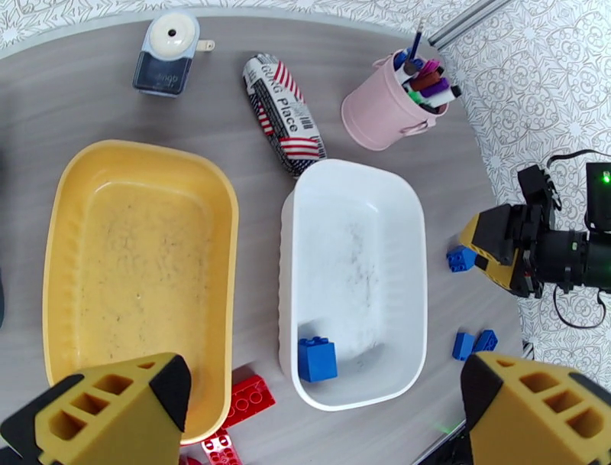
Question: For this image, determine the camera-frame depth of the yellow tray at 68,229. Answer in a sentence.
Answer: The estimated depth of the yellow tray at 68,229 from the camera is 22.3 centimetres.

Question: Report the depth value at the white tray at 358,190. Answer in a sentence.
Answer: The camera sees the white tray at 358,190 at a depth of 37.2 centimetres.

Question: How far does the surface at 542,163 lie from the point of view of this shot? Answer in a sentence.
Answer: The photo places the surface at 542,163 at a depth of 51.8 centimetres.

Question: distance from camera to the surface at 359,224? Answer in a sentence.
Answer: Along the camera's viewing axis, the surface at 359,224 is 39.0 centimetres out.

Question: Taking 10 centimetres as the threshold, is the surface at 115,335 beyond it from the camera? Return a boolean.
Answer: True

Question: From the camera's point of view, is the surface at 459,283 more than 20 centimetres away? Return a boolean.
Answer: True

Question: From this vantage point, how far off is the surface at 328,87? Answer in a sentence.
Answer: Along the camera's viewing axis, the surface at 328,87 is 42.3 centimetres out.

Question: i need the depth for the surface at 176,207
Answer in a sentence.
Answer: Along the camera's viewing axis, the surface at 176,207 is 29.3 centimetres out.

